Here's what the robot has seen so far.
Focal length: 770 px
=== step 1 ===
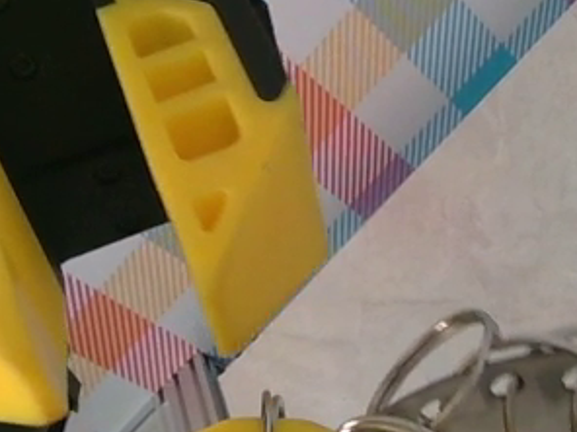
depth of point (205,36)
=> approx. 12.7 centimeters
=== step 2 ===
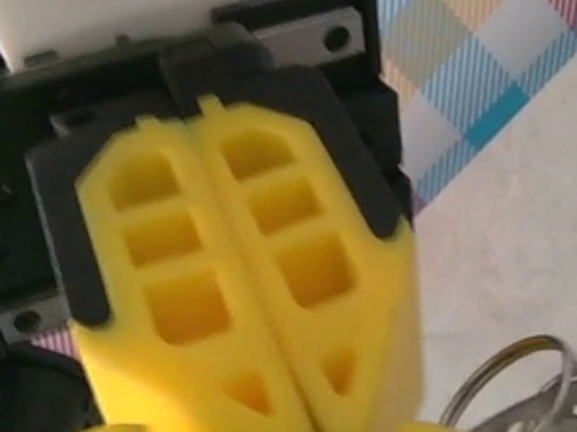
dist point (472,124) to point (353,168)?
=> approx. 82.9 centimeters
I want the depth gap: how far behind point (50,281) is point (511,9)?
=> approx. 69.8 centimeters
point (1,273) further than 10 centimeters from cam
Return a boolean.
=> true
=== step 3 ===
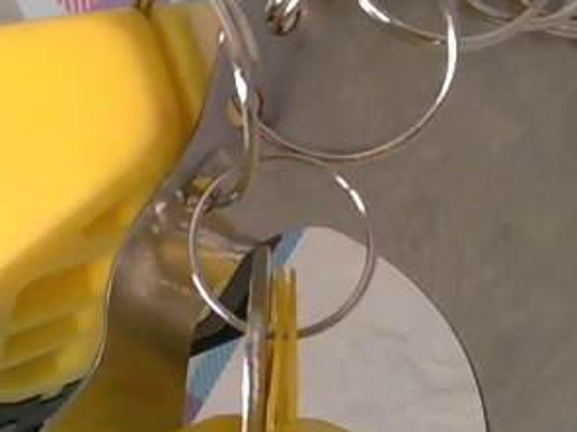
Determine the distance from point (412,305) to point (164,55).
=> approx. 66.7 centimeters
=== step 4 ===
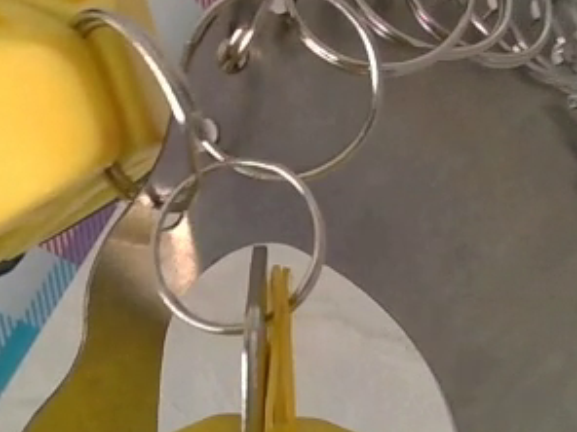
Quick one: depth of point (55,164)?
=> approx. 8.3 centimeters
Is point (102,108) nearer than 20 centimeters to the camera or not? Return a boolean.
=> true
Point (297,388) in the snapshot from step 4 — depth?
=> approx. 61.7 centimeters
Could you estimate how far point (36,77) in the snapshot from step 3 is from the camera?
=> approx. 7.4 centimeters
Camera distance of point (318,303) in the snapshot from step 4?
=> approx. 64.2 centimeters
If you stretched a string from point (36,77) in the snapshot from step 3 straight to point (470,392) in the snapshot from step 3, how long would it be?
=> approx. 59.6 centimeters
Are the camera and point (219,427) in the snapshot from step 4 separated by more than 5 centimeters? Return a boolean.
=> true
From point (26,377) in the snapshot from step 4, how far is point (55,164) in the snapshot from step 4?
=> approx. 80.1 centimeters
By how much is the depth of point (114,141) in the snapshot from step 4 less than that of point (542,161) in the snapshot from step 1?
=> 64.5 centimeters
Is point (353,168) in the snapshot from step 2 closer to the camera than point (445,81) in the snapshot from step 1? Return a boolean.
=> true
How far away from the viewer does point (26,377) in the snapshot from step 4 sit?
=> approx. 82.1 centimeters
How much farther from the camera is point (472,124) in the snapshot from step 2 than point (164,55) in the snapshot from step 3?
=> 84.1 centimeters
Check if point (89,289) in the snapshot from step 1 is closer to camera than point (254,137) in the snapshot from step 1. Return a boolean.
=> false
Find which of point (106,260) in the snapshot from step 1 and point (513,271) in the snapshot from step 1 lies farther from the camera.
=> point (106,260) in the snapshot from step 1
